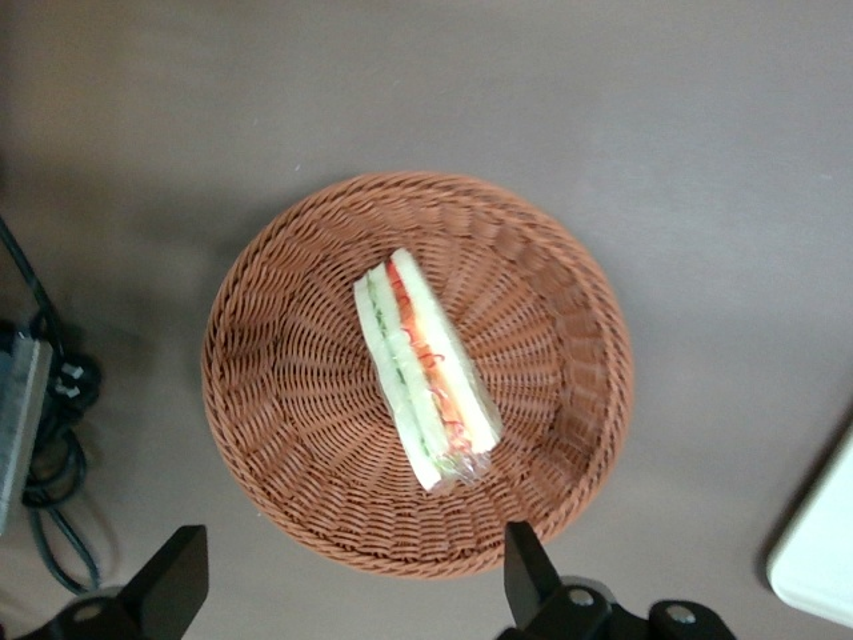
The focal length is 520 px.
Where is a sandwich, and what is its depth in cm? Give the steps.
Location: (424, 374)
Opposite edges: (382, 390), (463, 349)
Size in the image = sqrt((463 - 382)^2 + (390 - 349)^2) = 91 px
Real size ≈ 5.4 cm
Distance = focal length * real size / size in the image = 520 * 5.4 / 91 = 30.9 cm
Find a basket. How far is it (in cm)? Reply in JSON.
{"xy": [281, 439], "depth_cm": 39.9}
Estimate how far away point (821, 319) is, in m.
0.380
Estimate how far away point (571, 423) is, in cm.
37.8
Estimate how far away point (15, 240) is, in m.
0.388
